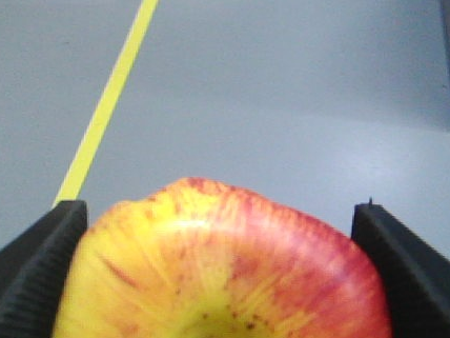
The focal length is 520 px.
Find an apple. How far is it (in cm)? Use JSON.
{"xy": [204, 279], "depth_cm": 9.9}
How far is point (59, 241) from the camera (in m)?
0.095
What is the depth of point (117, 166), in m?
1.415
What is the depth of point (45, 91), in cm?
165.4
